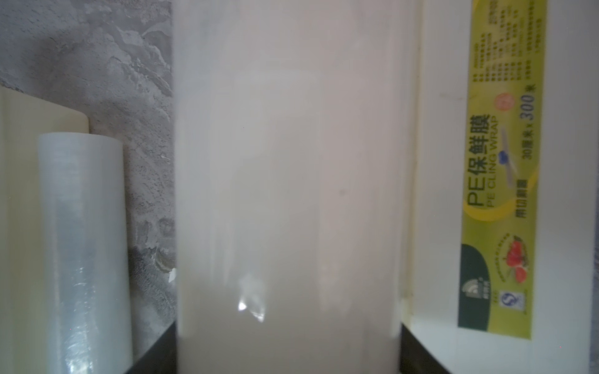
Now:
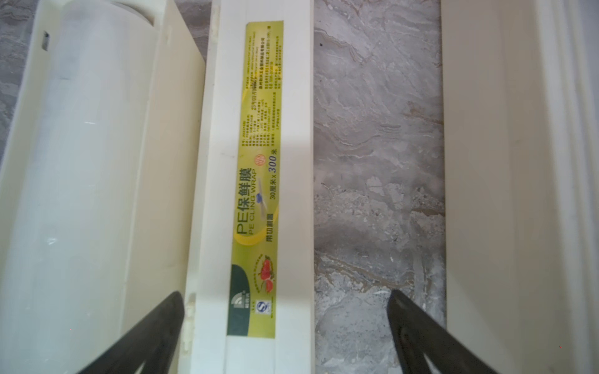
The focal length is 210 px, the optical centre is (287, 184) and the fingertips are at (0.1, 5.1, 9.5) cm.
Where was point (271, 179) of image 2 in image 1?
[525, 130]
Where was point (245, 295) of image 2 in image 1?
[483, 284]
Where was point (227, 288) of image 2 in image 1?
[457, 271]
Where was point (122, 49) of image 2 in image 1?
out of view
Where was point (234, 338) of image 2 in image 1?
[467, 332]
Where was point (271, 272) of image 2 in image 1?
[523, 258]
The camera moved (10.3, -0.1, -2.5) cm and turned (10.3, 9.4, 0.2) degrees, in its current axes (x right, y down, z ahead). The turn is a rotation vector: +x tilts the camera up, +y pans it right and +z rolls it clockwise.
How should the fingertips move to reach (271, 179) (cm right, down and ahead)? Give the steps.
In image 1: (525, 130)
Lens distortion: small
Without the rotation = (525, 130) rotated by (-10.3, -9.4, -0.2) degrees = (453, 173)
Parallax in x = 453 - 271 = 182 px
Pixels from centre = 453 - 287 = 166 px
Depth = (focal length * move right - pixels from centre * move ahead) / parallax = (210 * 10.3 - 166 * (-2.5)) / 182 = (2163 - (-415)) / 182 = 2578 / 182 = 14.2 cm
Right of the camera = (x - centre x) * depth / focal length = (271 - 287) * 14.2 / 210 = -1.1 cm
Down from the camera = (y - centre y) * depth / focal length = (179 - 184) * 14.2 / 210 = -0.3 cm
From the fingertips = (right, down, depth) - fingertips = (-1.1, -0.3, 14.2) - (0.1, 5.1, 9.5) = (-1.2, -5.4, 4.7) cm
Between the fingers? no
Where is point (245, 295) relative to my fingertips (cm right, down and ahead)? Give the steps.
In image 1: (483, 284)
Lens distortion: small
Without the rotation = (483, 284) rotated by (-10.3, -9.4, -0.2) degrees = (442, 317)
Parallax in x = 442 - 245 = 197 px
Pixels from centre = 442 - 287 = 155 px
Depth = (focal length * move right - pixels from centre * move ahead) / parallax = (210 * 10.3 - 155 * (-2.5)) / 197 = (2163 - (-387.5)) / 197 = 2550.5 / 197 = 12.9 cm
Right of the camera: about -2.6 cm
Down from the camera: about 6.4 cm
From the fingertips = (right, down, depth) - fingertips = (-2.6, 6.4, 12.9) - (0.1, 5.1, 9.5) = (-2.7, 1.3, 3.4) cm
Between the fingers? no
